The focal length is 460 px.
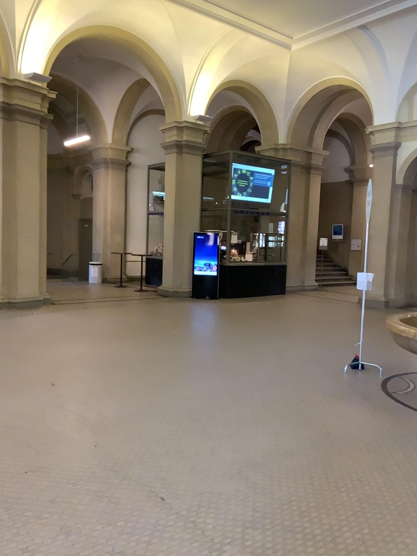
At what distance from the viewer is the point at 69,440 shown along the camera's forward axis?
3.61 m

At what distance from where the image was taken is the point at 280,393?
492cm

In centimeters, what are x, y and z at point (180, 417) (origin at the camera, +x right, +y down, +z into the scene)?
(-25, 131, 418)

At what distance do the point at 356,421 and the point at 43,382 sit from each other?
10.4ft

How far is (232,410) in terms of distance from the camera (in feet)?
14.4

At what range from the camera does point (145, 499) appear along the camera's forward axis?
9.36 feet

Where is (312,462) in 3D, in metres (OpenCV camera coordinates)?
(0.78, 1.41, 3.42)

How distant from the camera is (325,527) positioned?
2.64 meters

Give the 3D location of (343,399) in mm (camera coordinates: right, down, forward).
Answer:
(1399, 1318, 4777)

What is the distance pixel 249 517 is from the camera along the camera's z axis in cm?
271

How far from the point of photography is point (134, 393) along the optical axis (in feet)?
15.5

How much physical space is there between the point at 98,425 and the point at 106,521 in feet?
4.40

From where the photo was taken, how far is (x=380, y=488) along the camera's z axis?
10.2 feet

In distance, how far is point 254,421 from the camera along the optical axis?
4160mm
